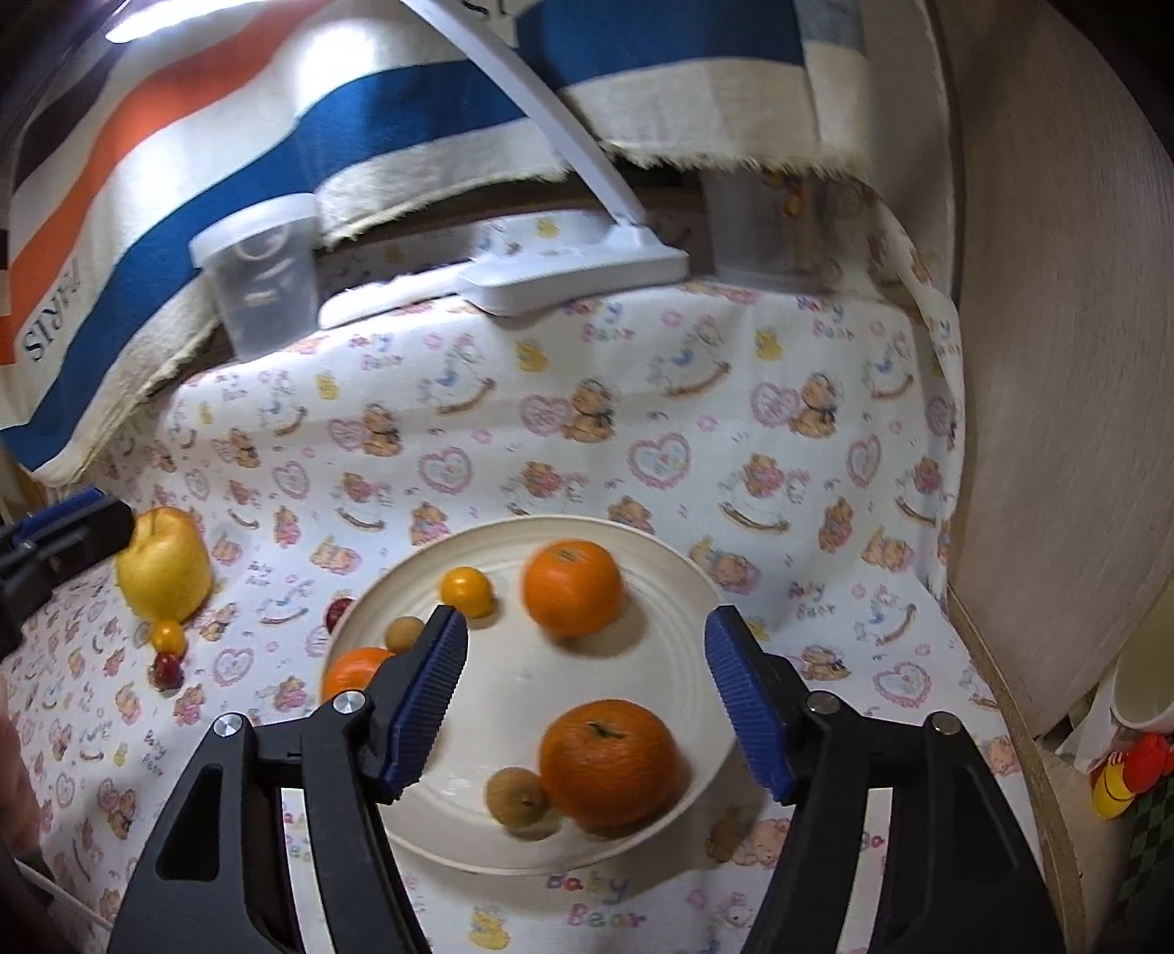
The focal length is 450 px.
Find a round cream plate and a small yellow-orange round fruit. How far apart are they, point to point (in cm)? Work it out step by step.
Round cream plate: pixel (519, 680), depth ≈ 19.7 cm
Small yellow-orange round fruit: pixel (467, 588), depth ≈ 22.3 cm
Difference across the image ≈ 4.9 cm
Depth difference = 22.3 − 19.7 = 2.6 cm
Distance = √(difference across the image² + depth difference²) = √(4.9² + 2.6²) = 5.5 cm
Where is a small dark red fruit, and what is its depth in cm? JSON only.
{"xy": [340, 604], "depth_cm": 22.4}
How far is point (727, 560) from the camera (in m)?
0.26
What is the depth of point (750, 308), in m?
0.22
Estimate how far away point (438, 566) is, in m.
0.25
